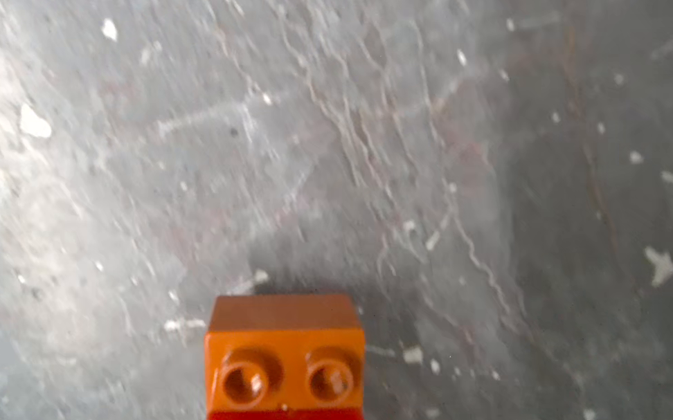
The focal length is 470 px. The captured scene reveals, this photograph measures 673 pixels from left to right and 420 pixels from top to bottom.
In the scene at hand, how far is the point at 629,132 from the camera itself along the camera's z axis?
0.13m

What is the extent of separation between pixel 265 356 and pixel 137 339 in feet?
0.17

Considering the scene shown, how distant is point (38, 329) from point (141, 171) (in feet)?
0.16

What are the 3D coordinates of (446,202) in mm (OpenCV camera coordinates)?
(28, -2, 124)

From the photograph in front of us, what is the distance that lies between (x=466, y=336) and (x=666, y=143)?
2.73 inches

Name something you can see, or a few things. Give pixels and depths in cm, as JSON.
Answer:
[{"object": "orange brick", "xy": [284, 364], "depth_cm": 8.9}]

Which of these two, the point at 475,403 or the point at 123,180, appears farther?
the point at 475,403

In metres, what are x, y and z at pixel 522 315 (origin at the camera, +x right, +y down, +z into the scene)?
(0.051, 0.028, 0.135)

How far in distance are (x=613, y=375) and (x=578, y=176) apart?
2.31 inches

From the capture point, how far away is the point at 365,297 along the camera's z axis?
126 mm

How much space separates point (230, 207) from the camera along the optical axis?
4.57 inches

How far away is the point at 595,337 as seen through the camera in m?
0.14

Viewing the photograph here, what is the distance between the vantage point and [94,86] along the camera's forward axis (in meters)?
0.10

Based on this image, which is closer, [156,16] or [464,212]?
[156,16]

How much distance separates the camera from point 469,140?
122 millimetres

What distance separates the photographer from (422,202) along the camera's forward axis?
0.12 m

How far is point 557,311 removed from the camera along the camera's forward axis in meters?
0.14

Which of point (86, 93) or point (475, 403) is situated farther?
point (475, 403)
